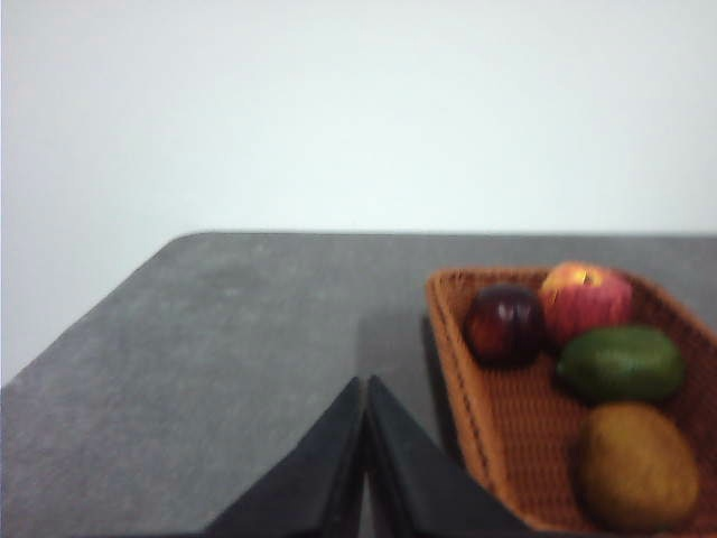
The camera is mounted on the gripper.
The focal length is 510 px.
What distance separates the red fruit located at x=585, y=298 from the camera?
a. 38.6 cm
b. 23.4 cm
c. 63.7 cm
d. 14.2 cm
a
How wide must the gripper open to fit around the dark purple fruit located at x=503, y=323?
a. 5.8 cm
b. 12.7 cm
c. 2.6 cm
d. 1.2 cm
a
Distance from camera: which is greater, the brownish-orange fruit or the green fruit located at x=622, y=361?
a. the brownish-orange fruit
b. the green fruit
b
